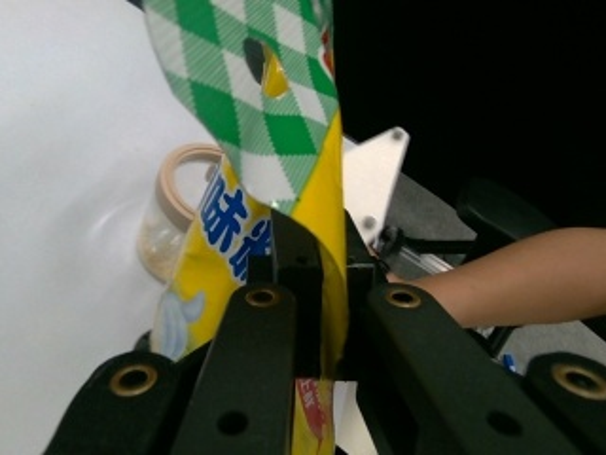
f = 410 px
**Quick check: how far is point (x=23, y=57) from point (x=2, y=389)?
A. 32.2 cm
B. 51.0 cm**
A.

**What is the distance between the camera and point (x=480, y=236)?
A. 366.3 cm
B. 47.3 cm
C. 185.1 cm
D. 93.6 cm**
B.

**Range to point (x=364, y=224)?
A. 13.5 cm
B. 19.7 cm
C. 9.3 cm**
B.

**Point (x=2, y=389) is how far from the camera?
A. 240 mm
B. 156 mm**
A.

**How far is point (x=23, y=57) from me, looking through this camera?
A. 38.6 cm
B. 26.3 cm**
A.

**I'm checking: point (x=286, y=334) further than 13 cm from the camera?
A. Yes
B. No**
B.

